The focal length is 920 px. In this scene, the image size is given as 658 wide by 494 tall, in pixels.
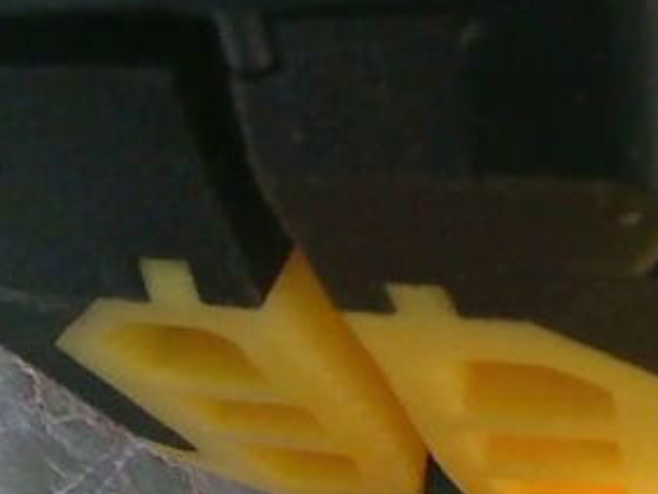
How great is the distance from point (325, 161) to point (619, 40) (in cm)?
1.3

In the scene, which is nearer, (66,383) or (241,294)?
(241,294)

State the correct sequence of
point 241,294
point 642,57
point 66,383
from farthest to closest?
point 66,383, point 241,294, point 642,57

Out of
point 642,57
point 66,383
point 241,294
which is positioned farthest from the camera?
point 66,383

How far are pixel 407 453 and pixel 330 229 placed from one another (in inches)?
1.48

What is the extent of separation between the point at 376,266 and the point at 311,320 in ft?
0.042

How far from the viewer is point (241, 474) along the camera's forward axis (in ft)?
0.288

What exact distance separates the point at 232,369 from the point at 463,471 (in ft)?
0.069

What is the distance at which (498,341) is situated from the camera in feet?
0.163

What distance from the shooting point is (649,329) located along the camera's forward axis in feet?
0.146

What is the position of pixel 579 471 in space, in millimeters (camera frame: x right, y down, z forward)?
(19, 17, 68)

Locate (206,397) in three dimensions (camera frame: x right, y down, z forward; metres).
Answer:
(-0.009, 0.011, 0.071)

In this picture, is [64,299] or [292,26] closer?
[292,26]

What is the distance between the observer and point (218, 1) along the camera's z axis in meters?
0.035

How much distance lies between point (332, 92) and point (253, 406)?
4.1 centimetres

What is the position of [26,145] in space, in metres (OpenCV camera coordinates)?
(-0.016, -0.005, 0.049)

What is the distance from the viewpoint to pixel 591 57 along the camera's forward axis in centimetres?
3.1

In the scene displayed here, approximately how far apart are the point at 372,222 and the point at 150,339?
28 mm

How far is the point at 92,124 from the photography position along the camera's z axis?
4.7 cm

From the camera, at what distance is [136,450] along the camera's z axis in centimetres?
16.1

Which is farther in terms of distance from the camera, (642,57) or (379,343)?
(379,343)

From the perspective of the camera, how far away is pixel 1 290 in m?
0.059

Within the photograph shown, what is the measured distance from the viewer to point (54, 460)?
0.153m
